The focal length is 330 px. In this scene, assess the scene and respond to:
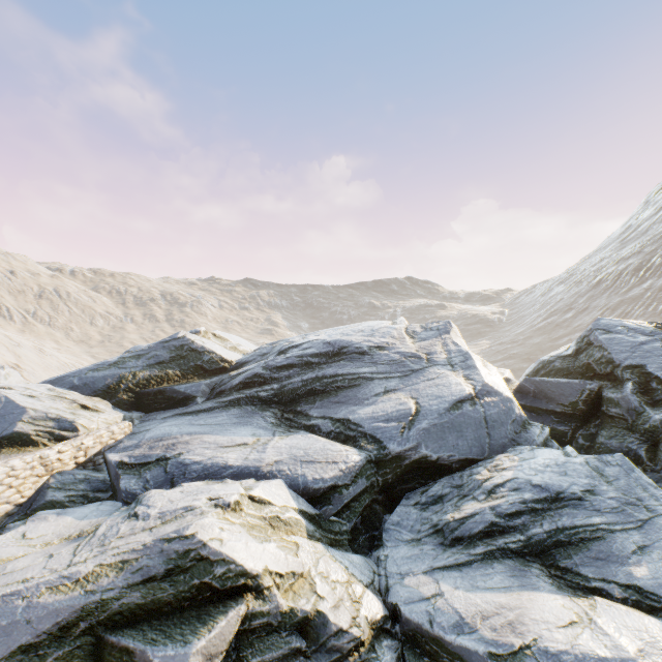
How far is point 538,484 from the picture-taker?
7828 mm

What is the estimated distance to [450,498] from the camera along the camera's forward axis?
8758mm

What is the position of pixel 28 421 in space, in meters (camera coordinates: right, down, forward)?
(-10.41, 3.11, 11.39)

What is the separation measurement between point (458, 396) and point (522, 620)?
20.0ft

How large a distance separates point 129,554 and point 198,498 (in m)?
1.66

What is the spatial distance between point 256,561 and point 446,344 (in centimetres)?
1173

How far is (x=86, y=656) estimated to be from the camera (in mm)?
4453

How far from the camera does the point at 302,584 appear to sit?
590cm

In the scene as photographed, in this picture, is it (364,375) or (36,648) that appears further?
(364,375)

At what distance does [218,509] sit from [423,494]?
19.0ft

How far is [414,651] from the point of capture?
5.77 meters

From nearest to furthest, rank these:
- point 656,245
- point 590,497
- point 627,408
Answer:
point 590,497
point 627,408
point 656,245

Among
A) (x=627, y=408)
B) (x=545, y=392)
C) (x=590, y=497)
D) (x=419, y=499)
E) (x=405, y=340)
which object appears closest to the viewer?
(x=590, y=497)

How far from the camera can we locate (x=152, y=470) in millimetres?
9578

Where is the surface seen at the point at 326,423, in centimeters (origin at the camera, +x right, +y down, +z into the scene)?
(-16, 319, 1141)

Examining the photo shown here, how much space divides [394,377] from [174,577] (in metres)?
9.71

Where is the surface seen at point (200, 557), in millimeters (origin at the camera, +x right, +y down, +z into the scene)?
(-2058, 3555, 5207)

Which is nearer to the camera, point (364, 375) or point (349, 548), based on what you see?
point (349, 548)

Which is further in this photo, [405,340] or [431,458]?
[405,340]

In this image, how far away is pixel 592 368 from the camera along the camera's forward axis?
13.4 meters

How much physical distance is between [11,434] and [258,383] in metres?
8.36

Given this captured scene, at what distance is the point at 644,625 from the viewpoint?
4.92 meters

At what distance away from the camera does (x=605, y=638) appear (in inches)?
190
